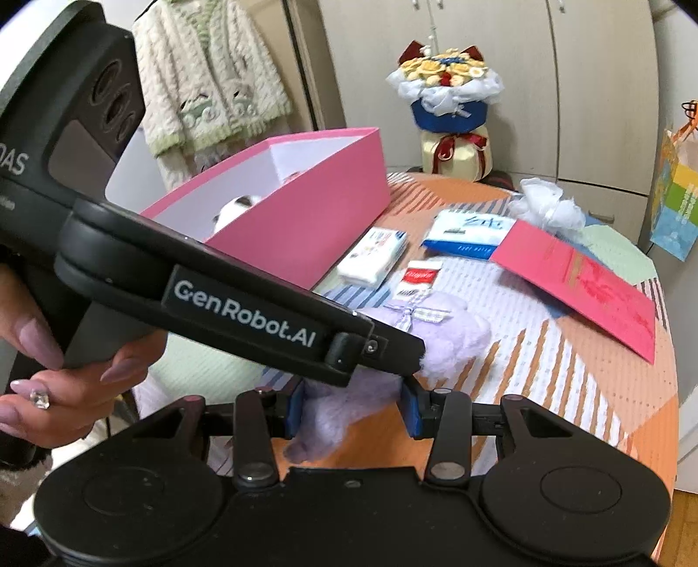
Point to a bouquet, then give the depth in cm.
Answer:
(449,109), 62.0 cm

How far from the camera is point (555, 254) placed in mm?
259

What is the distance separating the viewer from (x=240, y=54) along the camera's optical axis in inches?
35.07

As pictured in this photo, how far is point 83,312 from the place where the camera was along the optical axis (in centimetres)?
8.2

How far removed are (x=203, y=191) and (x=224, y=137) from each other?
0.732 m

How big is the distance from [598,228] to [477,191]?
20.1 cm

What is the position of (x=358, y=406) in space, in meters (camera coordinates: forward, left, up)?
(0.124, -0.003, -0.040)

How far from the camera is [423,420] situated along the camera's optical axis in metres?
0.098

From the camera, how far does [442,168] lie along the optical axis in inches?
30.62

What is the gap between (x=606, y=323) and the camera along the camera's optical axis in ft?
0.682

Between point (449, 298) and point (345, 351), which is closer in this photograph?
point (345, 351)

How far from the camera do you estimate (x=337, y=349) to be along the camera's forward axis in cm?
8.3

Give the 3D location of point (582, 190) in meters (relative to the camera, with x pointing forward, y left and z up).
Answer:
(0.799, -0.738, 0.363)

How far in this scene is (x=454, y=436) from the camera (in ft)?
0.228

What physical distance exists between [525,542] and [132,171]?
1791mm

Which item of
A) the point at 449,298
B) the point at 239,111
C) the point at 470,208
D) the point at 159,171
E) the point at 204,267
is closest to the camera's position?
the point at 204,267

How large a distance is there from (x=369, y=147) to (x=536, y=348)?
0.957 ft

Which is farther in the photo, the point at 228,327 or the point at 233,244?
the point at 233,244
